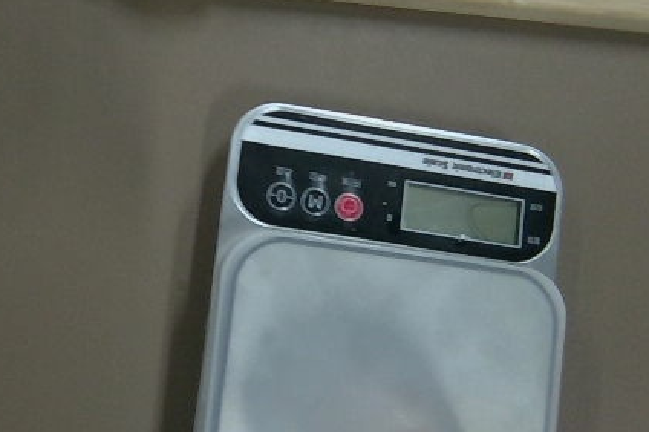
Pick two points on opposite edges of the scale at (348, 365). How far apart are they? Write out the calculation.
Actual span ~ 14.5 cm
Edge pixels: (206, 338), (559, 382)
Span in pixels = sqrt((559 - 206)**2 + (382 - 338)**2) = 356 px
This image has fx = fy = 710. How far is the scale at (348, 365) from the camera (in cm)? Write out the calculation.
Distance from the camera = focal length * actual span / span in pixels = 710 * 14.5 / 356 = 28.9 cm
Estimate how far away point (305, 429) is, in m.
0.279
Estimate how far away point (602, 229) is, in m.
0.337
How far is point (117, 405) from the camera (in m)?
0.306
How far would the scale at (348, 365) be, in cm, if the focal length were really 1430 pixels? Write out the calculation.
Distance from the camera = focal length * actual span / span in pixels = 1430 * 14.5 / 356 = 58.2 cm
